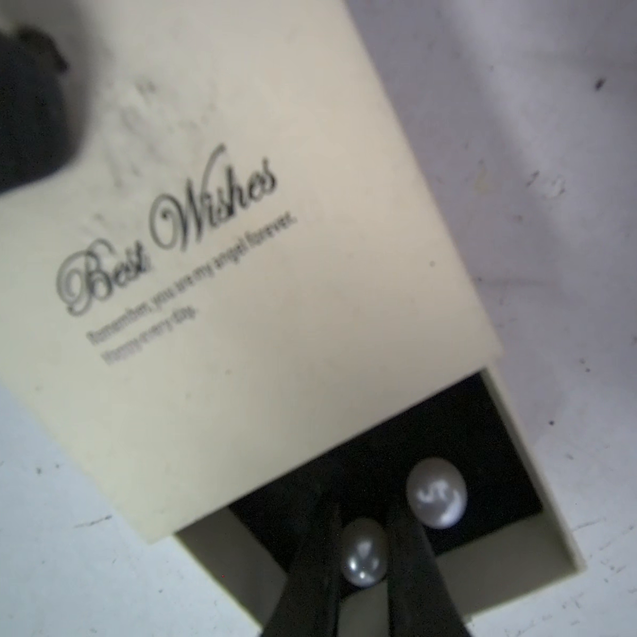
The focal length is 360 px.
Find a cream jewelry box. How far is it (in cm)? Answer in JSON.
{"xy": [243, 220], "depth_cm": 5.8}
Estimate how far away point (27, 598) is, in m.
0.124
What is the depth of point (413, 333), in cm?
6.3
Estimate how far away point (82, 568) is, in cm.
12.0
